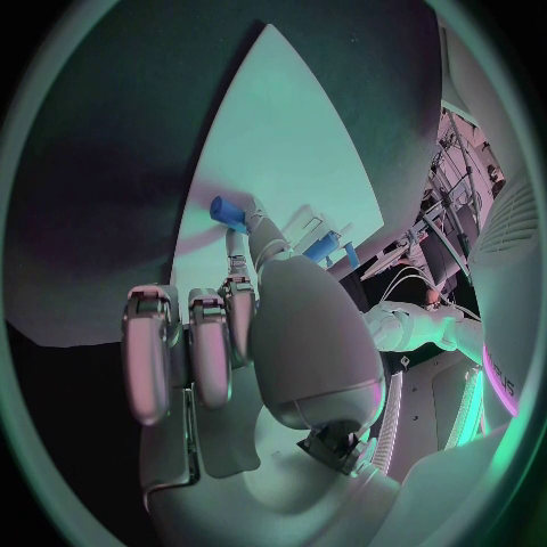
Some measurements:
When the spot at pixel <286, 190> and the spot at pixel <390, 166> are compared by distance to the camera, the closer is the spot at pixel <286, 190>.
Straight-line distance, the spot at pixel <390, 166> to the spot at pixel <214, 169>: 209 mm.
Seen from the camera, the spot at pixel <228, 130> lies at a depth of 69 mm.
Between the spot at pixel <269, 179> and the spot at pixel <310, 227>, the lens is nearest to the spot at pixel <269, 179>.
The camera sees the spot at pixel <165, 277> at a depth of 153 mm.
